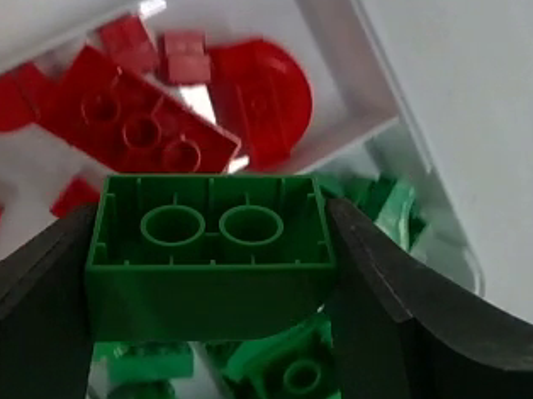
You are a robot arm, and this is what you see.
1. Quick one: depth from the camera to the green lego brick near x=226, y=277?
0.13 m
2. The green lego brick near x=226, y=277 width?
0.05 m
